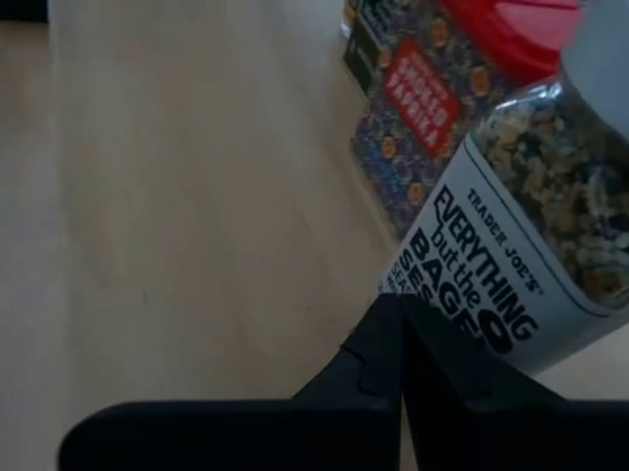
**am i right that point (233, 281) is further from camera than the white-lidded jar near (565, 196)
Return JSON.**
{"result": true}

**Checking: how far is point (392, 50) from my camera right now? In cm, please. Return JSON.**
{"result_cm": 14.1}

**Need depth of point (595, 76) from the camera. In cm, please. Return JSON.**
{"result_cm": 5.7}

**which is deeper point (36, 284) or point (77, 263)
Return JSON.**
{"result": "point (36, 284)"}

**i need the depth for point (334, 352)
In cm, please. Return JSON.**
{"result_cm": 12.5}

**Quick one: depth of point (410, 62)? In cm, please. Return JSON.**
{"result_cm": 13.2}

